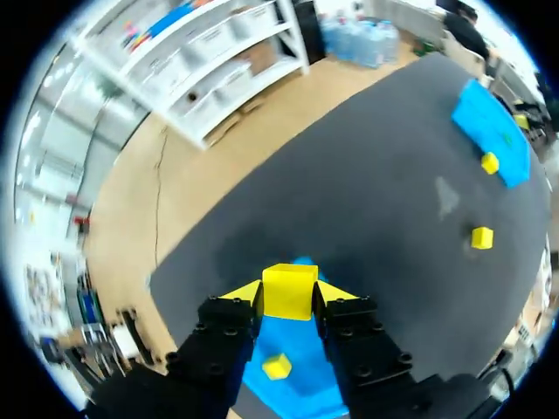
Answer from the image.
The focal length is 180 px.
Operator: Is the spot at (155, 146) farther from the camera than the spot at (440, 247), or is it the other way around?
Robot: The spot at (155, 146).
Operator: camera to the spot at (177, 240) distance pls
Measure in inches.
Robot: About 47.2 inches.
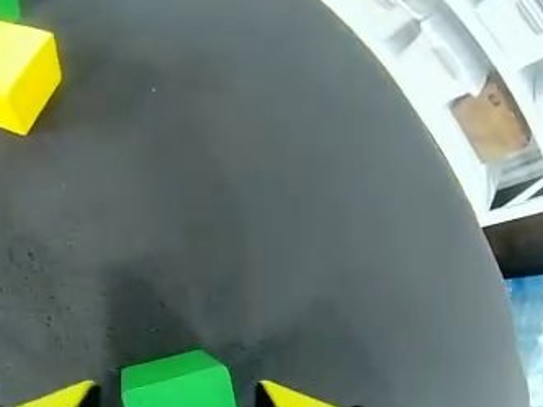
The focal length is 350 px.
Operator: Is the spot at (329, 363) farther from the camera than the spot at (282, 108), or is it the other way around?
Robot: The spot at (282, 108).
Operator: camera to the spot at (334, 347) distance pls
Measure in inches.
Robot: About 5.1 inches.
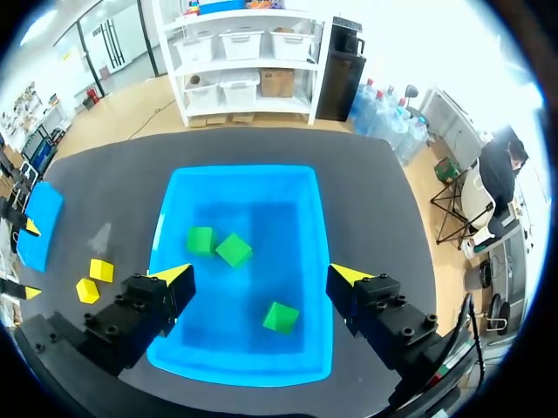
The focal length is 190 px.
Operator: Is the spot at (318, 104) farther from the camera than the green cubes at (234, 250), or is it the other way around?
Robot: The spot at (318, 104).
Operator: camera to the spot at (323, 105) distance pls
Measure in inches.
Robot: About 53.8 inches.
